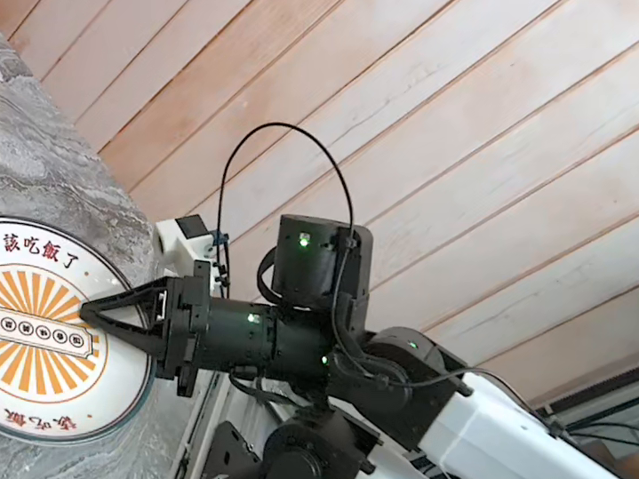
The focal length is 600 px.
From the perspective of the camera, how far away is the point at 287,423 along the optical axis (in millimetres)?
477

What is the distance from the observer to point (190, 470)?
21.39 inches

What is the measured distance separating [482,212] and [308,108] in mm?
223

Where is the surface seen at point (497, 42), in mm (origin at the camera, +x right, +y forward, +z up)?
(169, 720, 194)

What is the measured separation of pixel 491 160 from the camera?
29.98 inches

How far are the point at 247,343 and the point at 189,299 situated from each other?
0.057 metres

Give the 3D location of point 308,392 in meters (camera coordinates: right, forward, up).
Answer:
(-0.013, 0.490, -0.111)

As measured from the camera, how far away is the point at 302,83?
28.98 inches

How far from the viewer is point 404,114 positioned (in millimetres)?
748

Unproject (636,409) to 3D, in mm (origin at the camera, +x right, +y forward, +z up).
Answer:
(319, 807, -172)

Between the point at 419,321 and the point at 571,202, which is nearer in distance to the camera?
the point at 571,202

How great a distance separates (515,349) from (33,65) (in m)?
0.691

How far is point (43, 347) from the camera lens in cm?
44.8

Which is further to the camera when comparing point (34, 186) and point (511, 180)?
point (511, 180)

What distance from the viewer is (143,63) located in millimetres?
726

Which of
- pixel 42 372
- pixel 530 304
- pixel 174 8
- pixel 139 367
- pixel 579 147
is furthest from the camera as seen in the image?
pixel 530 304

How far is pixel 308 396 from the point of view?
495 mm

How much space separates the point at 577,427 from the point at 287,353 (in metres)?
0.471

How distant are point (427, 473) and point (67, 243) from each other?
1.121 ft

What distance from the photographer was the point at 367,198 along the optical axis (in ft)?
2.566

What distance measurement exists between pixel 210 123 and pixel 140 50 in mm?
124

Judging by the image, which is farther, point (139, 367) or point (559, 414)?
point (559, 414)

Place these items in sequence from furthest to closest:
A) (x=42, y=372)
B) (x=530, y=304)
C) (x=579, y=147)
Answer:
(x=530, y=304) > (x=579, y=147) > (x=42, y=372)
